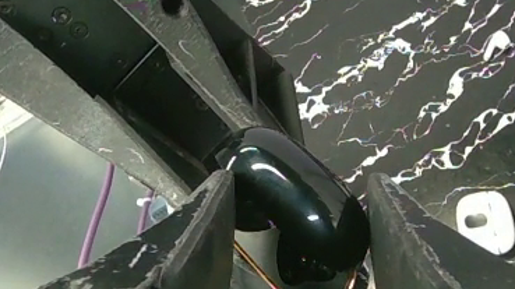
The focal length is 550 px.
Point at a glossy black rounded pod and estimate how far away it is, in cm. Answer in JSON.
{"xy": [303, 226], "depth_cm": 13.9}
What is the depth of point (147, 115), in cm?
21.4
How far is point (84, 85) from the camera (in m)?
0.205
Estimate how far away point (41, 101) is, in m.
0.182
